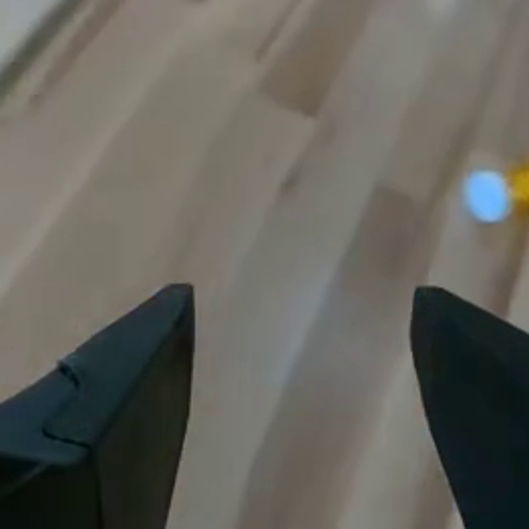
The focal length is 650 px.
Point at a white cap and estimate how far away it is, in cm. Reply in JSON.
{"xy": [485, 192], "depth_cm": 34.0}
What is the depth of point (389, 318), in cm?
31.8
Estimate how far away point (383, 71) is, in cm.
39.1
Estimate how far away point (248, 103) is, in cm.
36.7
